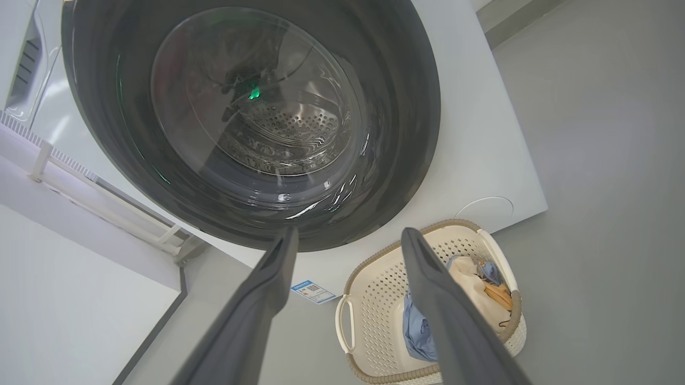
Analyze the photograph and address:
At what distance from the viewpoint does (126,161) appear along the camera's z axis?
378 mm

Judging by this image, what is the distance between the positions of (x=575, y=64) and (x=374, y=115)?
0.689m

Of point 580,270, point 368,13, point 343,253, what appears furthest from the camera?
point 343,253

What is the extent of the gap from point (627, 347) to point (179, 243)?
1.740 metres

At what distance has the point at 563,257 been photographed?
0.421 metres

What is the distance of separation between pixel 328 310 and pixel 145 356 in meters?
1.210

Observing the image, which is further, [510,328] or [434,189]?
[434,189]

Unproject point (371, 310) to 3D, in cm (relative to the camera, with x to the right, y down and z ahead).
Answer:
(5.9, 23.8, 52.6)

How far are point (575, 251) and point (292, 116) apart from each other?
0.496m

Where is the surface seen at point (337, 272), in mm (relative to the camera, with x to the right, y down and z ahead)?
(-11, 183, 596)

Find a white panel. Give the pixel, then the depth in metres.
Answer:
(64, 288), 1.089 metres

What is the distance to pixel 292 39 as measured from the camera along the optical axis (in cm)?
29.7

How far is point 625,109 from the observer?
0.496 meters

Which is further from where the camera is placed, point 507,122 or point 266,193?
point 266,193

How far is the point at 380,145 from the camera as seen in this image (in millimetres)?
352

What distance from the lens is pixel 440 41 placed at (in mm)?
296

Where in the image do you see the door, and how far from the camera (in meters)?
(407,106), 0.303 meters

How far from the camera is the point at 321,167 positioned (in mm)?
443

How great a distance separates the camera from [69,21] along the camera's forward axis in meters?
0.260
